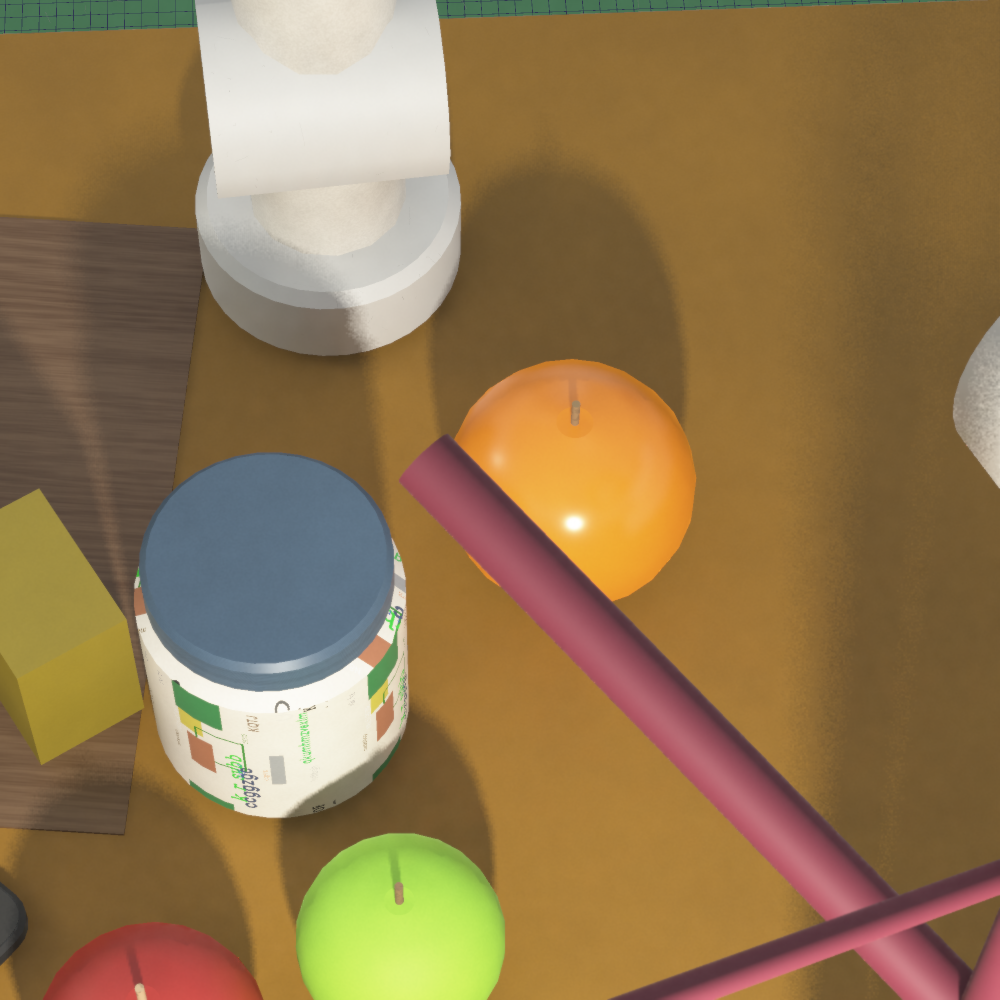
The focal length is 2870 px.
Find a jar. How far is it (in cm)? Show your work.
Location: (274, 634)
Opposite edges: (140, 638), (406, 631)
Span in pixels = √((406 - 140)² + (638 - 631)²) = 266 px
Actual span ≈ 7.5 cm
Depth = focal length · actual span / span in pixels = 2870 · 7.5 / 266 = 80.9 cm
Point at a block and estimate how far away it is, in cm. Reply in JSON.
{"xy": [58, 635], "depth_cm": 83.4}
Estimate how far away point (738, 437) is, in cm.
94.2
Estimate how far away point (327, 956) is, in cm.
79.8
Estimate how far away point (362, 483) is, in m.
0.930
